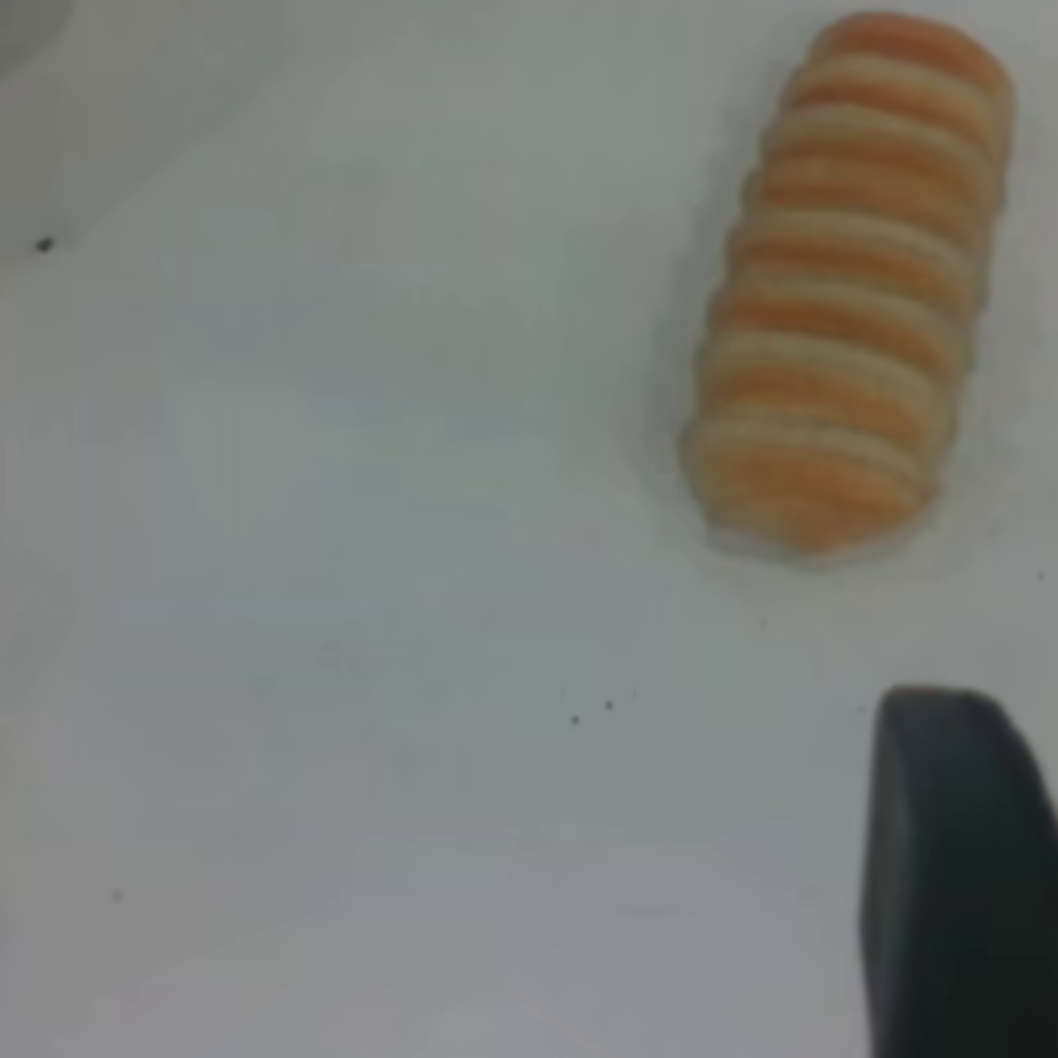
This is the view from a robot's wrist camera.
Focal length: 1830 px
If you measured the bread at pixel (872,200) with a tape, what would you get along its longest side? Roughly is fine. Tell me briefly.
About 14cm, I think.
Estimate the bread at pixel (872,200)'s real width, not how big it looks in the image. Roughly is fine. Tell me briefly.
roughly 6cm
For this image, determine the depth of the bread at pixel (872,200). Roughly is fine. Tell me briefly.
Looks like 45cm.
